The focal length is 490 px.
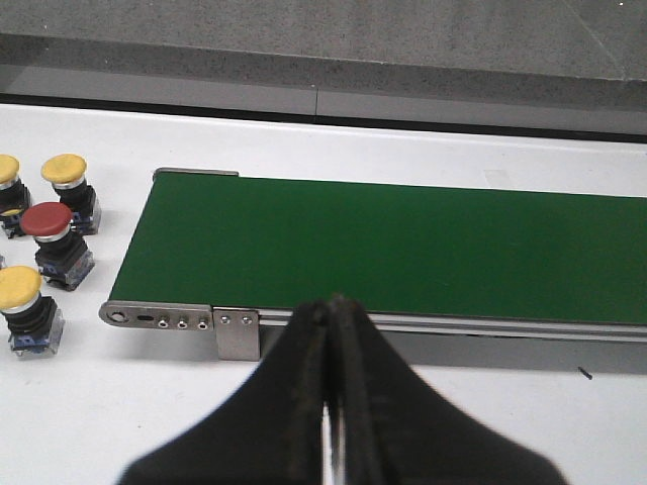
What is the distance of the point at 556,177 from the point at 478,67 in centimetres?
16.6

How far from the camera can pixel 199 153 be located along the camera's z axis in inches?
23.55

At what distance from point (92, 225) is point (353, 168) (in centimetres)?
29.3

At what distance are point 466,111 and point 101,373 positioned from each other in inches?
20.12

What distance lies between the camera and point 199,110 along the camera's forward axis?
0.652m

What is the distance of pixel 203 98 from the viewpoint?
0.640 meters

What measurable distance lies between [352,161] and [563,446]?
366 millimetres

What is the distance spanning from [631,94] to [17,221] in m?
0.703

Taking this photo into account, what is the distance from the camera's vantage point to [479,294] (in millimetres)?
390

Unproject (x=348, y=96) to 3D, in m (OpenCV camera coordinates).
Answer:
(0.030, -0.158, 0.632)

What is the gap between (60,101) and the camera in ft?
2.115

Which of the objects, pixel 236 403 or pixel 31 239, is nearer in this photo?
pixel 236 403

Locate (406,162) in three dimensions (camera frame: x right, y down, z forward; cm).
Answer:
(10.2, -7.2, 61.5)

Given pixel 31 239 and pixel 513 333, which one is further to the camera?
pixel 31 239

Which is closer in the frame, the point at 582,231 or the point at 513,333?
the point at 513,333

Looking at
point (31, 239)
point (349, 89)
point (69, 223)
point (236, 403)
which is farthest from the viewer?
point (349, 89)

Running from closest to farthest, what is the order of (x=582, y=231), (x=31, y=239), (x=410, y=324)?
(x=410, y=324), (x=582, y=231), (x=31, y=239)

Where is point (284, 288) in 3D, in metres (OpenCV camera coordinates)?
(-0.031, 0.053, 0.382)

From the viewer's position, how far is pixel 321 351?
9.5 cm

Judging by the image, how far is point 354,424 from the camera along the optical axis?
0.075 metres

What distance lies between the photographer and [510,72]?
60.2cm

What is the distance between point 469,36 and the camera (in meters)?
0.663

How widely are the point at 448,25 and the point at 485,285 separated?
431 mm
